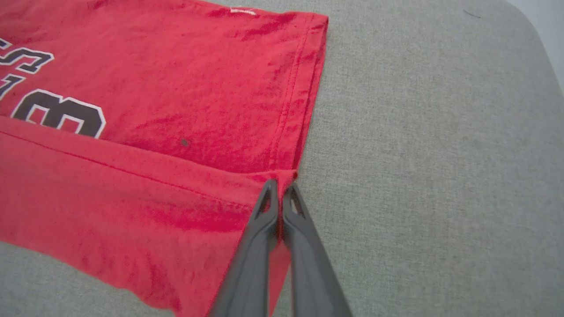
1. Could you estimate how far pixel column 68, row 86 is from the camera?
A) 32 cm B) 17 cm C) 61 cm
B)
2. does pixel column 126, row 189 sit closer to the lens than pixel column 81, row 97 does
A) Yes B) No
A)
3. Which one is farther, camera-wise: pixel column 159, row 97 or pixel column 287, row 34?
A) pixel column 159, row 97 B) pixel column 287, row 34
B)
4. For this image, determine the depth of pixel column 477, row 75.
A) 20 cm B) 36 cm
A)
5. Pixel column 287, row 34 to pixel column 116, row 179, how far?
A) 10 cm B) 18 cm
B)
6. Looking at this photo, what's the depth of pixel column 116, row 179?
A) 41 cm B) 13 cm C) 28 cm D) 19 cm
B)
